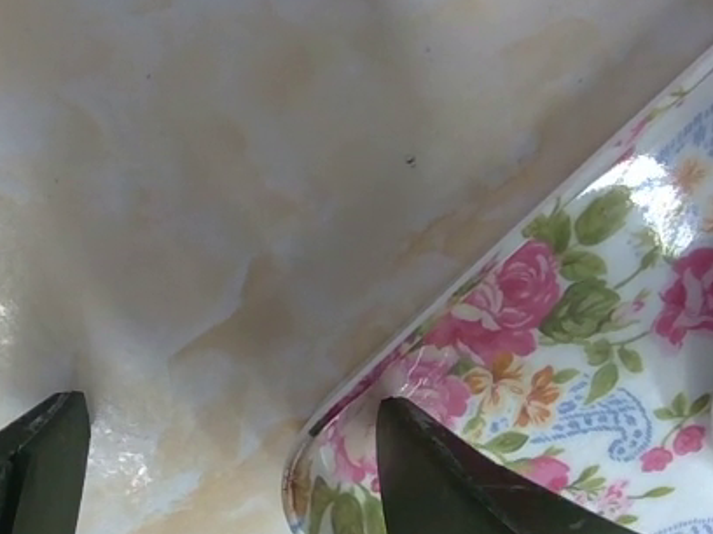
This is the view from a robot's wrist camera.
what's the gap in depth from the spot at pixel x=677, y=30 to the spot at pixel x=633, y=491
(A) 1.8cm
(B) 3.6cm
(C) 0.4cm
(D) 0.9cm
B
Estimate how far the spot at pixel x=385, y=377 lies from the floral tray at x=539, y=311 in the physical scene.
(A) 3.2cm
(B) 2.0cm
A
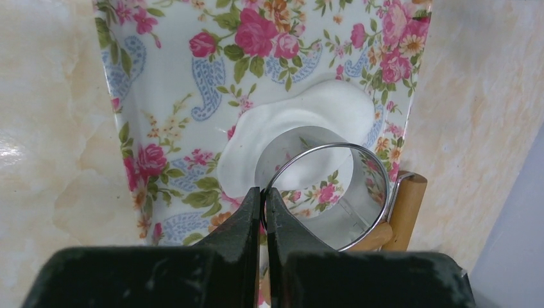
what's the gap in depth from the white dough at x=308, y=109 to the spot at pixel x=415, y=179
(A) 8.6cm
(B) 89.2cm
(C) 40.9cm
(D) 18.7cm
A
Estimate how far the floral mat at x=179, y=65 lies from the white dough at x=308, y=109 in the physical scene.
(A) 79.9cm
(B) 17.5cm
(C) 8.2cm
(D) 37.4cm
C
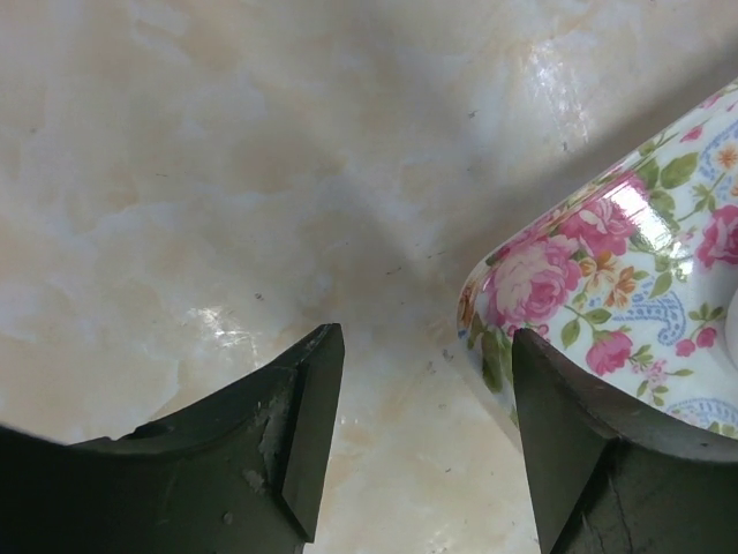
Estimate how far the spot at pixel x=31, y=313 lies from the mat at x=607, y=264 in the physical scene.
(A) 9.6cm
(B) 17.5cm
B
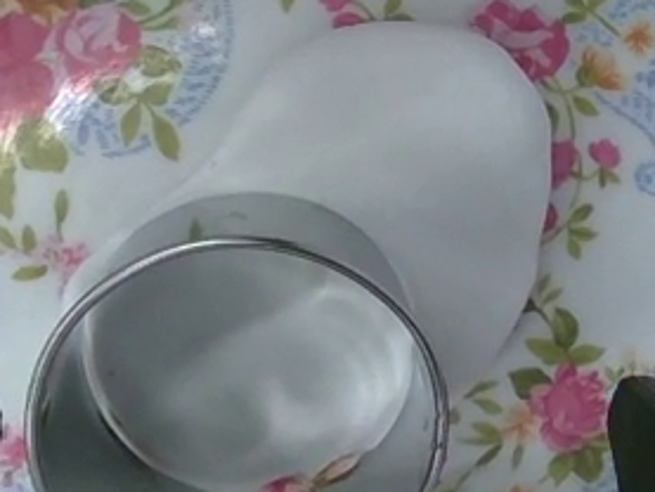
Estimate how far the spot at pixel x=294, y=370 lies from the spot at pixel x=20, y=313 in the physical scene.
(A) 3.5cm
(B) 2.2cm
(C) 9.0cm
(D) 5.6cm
D
